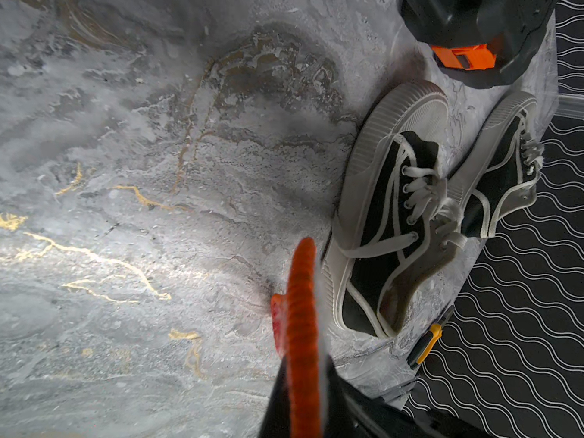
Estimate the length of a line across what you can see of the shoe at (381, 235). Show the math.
Physical size ≈ 22.8 cm
Endpoints: (357, 330), (422, 82)
Size in pixels = √((422 - 357)² + (330 - 82)²) = 256 px
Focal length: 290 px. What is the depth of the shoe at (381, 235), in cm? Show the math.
Depth = focal length · physical size / size in pixels = 290 · 22.8 / 256 = 25.8 cm
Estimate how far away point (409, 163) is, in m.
0.263
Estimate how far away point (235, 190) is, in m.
0.209
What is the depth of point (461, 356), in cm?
71.7
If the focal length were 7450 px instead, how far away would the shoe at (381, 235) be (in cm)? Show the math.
Depth = focal length · physical size / size in pixels = 7450 · 22.8 / 256 = 663.5 cm
